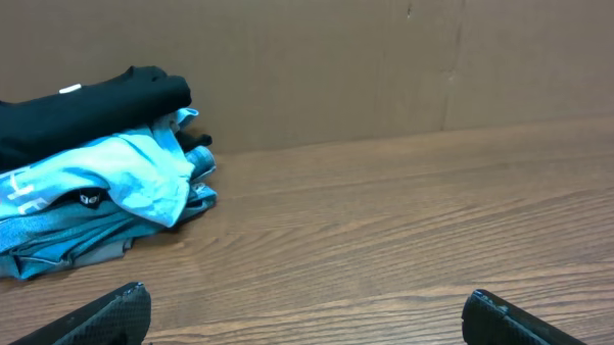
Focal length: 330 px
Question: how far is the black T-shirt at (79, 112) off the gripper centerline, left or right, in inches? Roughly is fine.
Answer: left by 10 in

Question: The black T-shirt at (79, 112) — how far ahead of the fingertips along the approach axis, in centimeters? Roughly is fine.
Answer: ~28 cm

